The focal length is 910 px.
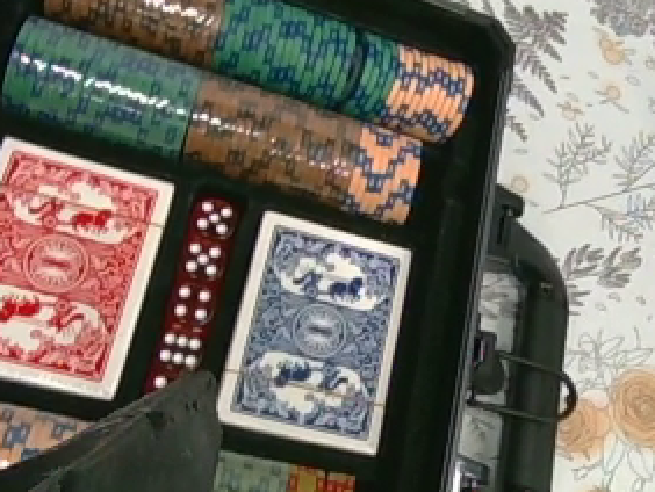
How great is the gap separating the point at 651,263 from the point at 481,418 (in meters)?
0.14

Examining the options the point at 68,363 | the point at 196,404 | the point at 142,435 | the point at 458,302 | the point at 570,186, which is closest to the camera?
the point at 142,435

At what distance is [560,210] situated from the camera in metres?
0.45

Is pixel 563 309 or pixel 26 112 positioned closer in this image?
pixel 26 112

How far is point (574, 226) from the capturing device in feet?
1.48

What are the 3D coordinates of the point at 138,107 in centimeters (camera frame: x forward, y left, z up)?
(37.3, 7.2, 5.3)

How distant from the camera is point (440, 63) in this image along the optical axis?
1.338 feet

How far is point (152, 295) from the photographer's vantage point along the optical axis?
366 mm

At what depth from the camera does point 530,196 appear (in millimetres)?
451

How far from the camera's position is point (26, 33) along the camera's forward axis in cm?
36.8

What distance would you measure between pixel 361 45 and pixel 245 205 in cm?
8.9

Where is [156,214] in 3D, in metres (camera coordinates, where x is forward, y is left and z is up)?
(0.376, 0.066, 0.012)

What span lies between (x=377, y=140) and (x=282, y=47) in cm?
5.6

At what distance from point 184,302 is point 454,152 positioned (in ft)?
0.43

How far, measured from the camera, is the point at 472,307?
1.196ft

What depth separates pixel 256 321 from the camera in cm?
36.9

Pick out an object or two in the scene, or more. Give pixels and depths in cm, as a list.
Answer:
- chip rows [212, 22]: 39.1 cm

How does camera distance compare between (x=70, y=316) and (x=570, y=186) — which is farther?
(x=570, y=186)
